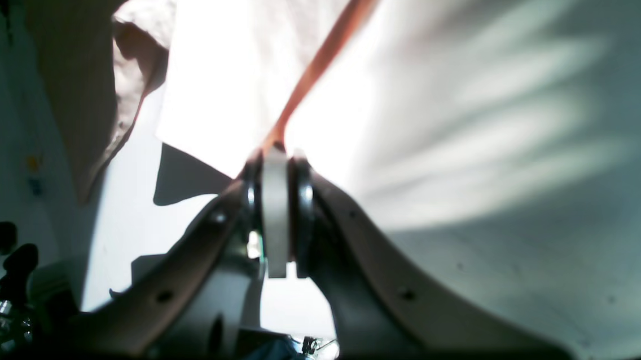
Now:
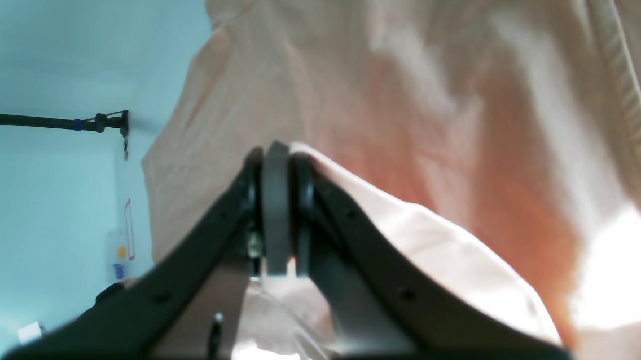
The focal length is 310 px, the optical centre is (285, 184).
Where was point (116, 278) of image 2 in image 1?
[33, 194]
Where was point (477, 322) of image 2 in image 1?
on the gripper
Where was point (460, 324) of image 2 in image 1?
on the gripper
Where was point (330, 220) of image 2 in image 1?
on the gripper
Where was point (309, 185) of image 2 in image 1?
on the gripper
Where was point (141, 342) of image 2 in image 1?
on the gripper
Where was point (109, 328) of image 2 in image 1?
on the gripper
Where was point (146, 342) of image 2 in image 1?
on the gripper
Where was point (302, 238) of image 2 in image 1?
on the gripper
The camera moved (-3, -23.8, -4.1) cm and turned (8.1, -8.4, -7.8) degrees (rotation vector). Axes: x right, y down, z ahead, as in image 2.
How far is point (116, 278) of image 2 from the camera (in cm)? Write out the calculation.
Match in image 1: (33, 194)
Lens distortion: small
Without the rotation = (33, 194) rotated by (-8.1, 8.4, 7.8) degrees = (98, 207)
Disparity in y = 207 - 278 = -71 px
Pixels from centre = 207 - 184 = 23 px
Depth = (focal length · move down - pixels from centre · move ahead) / disparity = (310 · (-23.8) - 23 · (-4.1)) / (-71) = (-7378 - (-94.3)) / (-71) = -7283.7 / (-71) = 102.6 cm
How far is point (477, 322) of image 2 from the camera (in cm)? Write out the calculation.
Match in image 1: it moves with the camera, so can't triangulate
Depth by eye ≈ 5.2 cm
